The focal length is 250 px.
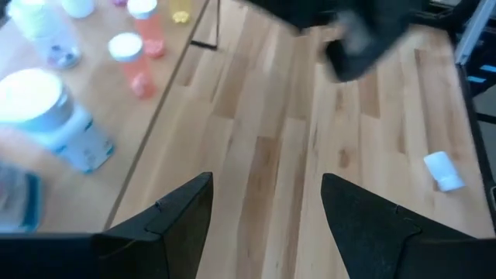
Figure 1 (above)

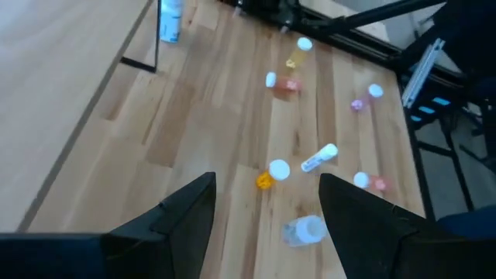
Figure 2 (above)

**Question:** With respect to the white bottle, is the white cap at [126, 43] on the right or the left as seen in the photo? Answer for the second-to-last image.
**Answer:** right

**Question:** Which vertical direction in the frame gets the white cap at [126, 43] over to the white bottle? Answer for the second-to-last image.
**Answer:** down

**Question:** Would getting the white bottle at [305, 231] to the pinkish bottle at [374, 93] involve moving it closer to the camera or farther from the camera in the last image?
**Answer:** farther

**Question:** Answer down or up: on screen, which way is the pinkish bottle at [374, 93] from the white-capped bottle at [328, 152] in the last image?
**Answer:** up

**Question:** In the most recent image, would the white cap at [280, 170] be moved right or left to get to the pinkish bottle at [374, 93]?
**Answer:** right

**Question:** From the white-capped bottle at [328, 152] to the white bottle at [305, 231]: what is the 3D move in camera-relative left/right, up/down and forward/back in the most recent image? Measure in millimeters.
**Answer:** left: 42 mm, down: 93 mm and back: 49 mm

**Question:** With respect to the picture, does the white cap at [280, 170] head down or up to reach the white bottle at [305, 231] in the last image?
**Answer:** down

